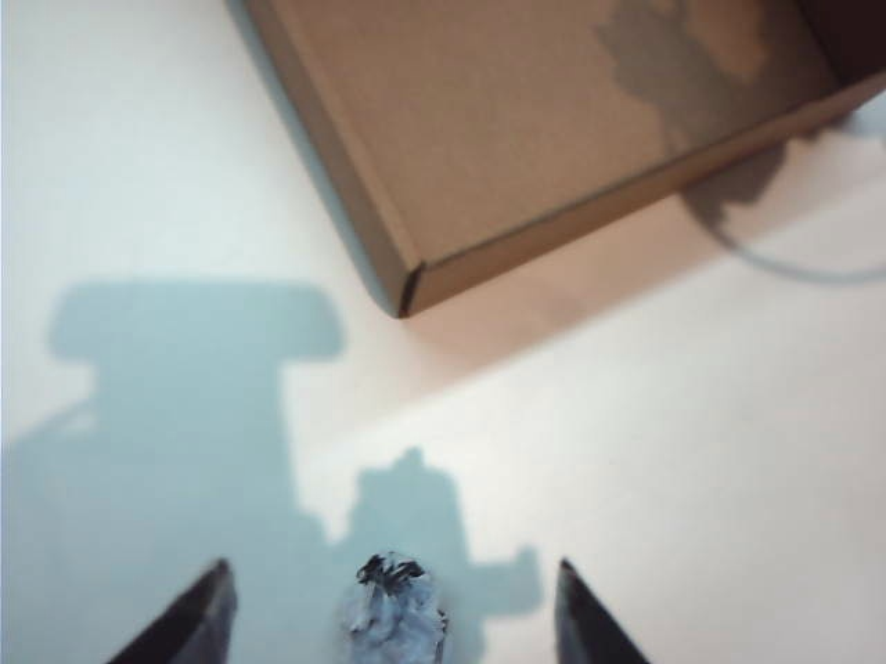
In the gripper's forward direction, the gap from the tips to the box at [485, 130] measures 0.173 m.
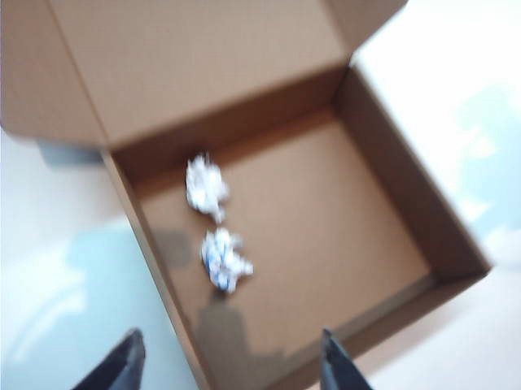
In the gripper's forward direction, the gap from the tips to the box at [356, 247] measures 0.190 m.
